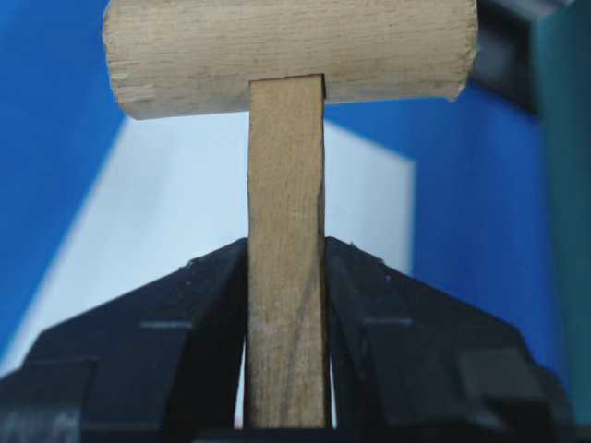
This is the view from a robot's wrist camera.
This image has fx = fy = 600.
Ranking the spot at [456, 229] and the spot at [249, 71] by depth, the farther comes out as the spot at [456, 229].
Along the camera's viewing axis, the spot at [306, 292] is 13.4 centimetres out.
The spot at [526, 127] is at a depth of 58.1 centimetres.
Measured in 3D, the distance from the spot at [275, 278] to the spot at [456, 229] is 34.9 centimetres.
